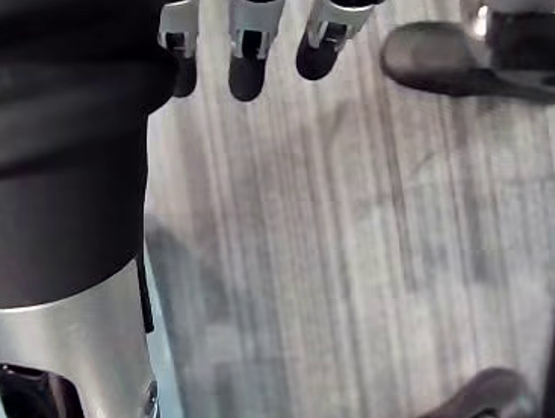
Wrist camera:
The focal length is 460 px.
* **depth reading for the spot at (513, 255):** 20 in
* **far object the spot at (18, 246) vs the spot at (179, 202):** the spot at (179, 202)
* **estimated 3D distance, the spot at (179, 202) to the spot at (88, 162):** 19 in
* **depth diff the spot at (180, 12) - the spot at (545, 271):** -15 in
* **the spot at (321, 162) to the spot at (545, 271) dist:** 10 in
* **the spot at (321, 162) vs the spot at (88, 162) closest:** the spot at (88, 162)
